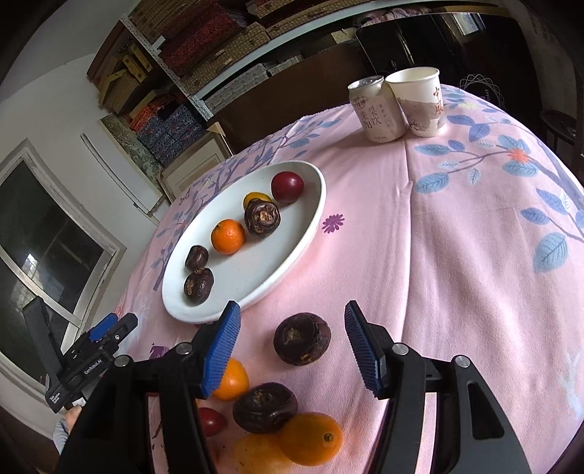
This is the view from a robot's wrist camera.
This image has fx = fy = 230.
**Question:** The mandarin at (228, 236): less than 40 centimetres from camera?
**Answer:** Yes

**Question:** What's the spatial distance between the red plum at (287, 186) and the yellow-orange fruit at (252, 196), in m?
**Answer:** Approximately 0.047 metres

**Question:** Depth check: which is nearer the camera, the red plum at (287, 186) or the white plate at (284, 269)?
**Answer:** The white plate

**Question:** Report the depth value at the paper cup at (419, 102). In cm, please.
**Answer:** Approximately 19.0 centimetres

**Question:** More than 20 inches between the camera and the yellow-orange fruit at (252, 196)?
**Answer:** No

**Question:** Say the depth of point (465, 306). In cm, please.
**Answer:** Approximately 11.1 centimetres

